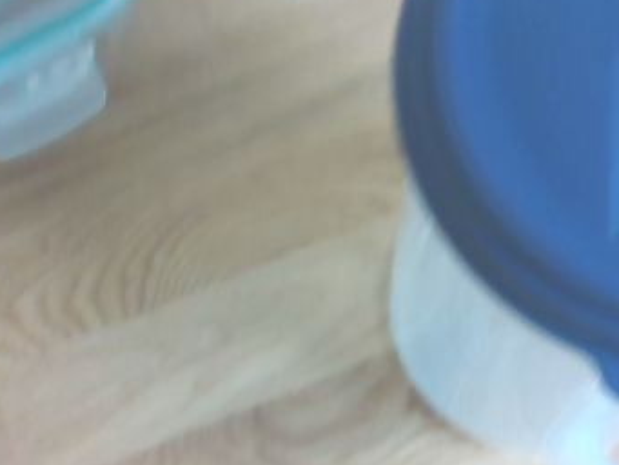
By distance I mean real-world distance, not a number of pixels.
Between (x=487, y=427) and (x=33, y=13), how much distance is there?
0.724 ft

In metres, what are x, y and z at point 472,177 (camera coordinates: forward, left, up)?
(0.214, -0.032, 0.011)

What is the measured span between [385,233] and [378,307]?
3.1cm

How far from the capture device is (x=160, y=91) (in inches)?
18.08

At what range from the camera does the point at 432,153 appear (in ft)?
0.734

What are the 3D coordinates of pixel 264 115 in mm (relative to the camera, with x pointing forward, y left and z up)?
(456, 19, 49)

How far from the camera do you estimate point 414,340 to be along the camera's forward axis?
1.266 feet

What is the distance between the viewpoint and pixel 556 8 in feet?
0.727

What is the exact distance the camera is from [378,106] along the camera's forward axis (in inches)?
18.04

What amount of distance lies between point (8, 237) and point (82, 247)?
0.099ft

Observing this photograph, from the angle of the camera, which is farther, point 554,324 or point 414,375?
point 414,375

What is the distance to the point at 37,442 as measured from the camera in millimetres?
413

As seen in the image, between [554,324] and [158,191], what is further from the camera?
[158,191]

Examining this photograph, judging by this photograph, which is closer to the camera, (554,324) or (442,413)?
(554,324)

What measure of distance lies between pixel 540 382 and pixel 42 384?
0.194 metres

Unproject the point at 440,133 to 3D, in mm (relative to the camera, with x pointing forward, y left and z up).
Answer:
(220, -26, 20)

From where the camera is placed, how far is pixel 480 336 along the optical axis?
32.5cm

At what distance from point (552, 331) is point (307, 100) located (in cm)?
25.6

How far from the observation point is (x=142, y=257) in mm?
436

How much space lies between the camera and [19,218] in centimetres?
44.1

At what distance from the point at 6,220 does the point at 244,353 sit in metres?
0.110
